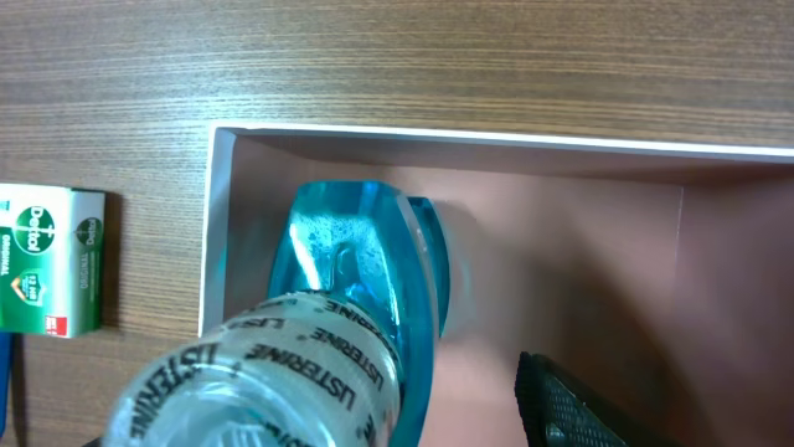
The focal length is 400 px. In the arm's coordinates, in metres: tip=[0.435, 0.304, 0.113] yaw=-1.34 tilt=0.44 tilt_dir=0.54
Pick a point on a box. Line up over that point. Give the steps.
Box: pixel (622, 241)
Going straight down, the gripper lands at: (427, 285)
Error right in the picture ≈ 0.097 m
Error up in the picture ≈ 0.025 m
Picture right, in the arm's axes = (cos(yaw), sin(yaw)) = (cos(-1.34), sin(-1.34)) = (0.229, -0.973)
Picture up, in the arm's axes = (-sin(yaw), cos(yaw)) = (0.973, 0.229)
Move = error right · picture right + error up · picture up = 0.097 · (0.229, -0.973) + 0.025 · (0.973, 0.229) = (0.047, -0.089) m
Goal = tip + move = (0.435, 0.304) + (0.047, -0.089) = (0.482, 0.215) m
Distance to move = √(0.047² + (-0.089)²) = 0.101 m
Lined up before the move (within 0.02 m)? 0.101 ≥ 0.02, so no
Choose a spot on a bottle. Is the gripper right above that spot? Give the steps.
Bottle: pixel (307, 374)
Going straight down, the gripper lands at: (427, 285)
Error right in the picture ≈ -0.003 m
Error up in the picture ≈ 0.017 m (measured parallel to the ground, though from here the point appears below the landing spot)
Picture right, in the arm's axes = (cos(yaw), sin(yaw)) = (cos(-1.34), sin(-1.34)) = (0.229, -0.973)
Picture up, in the arm's axes = (-sin(yaw), cos(yaw)) = (0.973, 0.229)
Move = error right · picture right + error up · picture up = -0.003 · (0.229, -0.973) + 0.017 · (0.973, 0.229) = (0.016, 0.007) m
Goal = tip + move = (0.435, 0.304) + (0.016, 0.007) = (0.451, 0.311) m
Distance to move = √(0.016² + 0.007²) = 0.017 m
Lined up (within 0.02 m)? 0.017 < 0.02, so yes
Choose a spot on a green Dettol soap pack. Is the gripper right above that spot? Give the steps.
Green Dettol soap pack: pixel (51, 215)
Going straight down, the gripper lands at: (427, 285)
Error right in the picture ≈ -0.209 m
Error up in the picture ≈ 0.038 m
Picture right, in the arm's axes = (cos(yaw), sin(yaw)) = (cos(-1.34), sin(-1.34)) = (0.229, -0.973)
Picture up, in the arm's axes = (-sin(yaw), cos(yaw)) = (0.973, 0.229)
Move = error right · picture right + error up · picture up = -0.209 · (0.229, -0.973) + 0.038 · (0.973, 0.229) = (-0.011, 0.212) m
Goal = tip + move = (0.435, 0.304) + (-0.011, 0.212) = (0.424, 0.516) m
Distance to move = √((-0.011)² + 0.212²) = 0.212 m
Lined up (within 0.02 m)? 0.212 ≥ 0.02, so no
